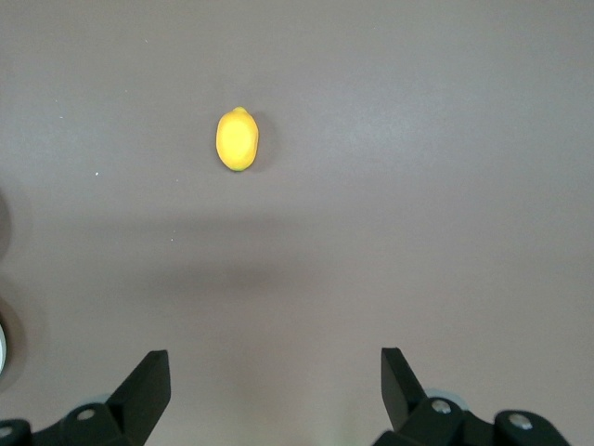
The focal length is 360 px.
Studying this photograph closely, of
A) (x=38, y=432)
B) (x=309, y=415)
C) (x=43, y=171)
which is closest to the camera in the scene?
(x=38, y=432)

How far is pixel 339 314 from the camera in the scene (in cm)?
59.5

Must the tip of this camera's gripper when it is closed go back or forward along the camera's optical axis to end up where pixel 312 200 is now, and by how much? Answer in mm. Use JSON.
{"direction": "forward", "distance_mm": 403}

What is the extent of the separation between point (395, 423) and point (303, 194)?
45.2 cm

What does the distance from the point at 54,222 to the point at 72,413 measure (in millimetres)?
590

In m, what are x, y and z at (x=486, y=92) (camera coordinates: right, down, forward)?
(0.281, -0.198, 0.533)

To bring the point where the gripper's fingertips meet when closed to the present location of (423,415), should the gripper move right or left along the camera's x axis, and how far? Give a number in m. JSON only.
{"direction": "right", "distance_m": 0.046}

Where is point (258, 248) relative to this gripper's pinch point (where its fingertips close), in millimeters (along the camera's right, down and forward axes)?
(-55, -21, 417)

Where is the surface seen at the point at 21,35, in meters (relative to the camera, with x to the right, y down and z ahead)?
(-0.420, -0.285, 0.540)

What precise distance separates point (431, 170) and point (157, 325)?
515mm

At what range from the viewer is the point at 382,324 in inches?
23.44

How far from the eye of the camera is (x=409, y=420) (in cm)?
10.2

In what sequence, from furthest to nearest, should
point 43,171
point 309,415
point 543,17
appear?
point 309,415 > point 43,171 > point 543,17

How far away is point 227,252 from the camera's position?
58.3 centimetres

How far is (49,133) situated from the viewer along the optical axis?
56.2 cm

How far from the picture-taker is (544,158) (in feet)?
1.791

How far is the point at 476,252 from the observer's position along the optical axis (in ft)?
1.875

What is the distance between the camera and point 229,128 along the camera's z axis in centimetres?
49.9

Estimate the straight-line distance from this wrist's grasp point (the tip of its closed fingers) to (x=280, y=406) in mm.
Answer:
528

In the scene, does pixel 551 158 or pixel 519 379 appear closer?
pixel 551 158

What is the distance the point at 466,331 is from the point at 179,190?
0.522m

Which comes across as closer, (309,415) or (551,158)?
(551,158)

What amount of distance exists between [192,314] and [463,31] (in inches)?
23.98

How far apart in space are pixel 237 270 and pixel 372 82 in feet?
1.186

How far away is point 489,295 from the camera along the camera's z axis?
58.2 cm

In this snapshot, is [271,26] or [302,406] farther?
[302,406]

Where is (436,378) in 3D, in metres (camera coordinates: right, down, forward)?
(0.234, 0.262, 0.607)
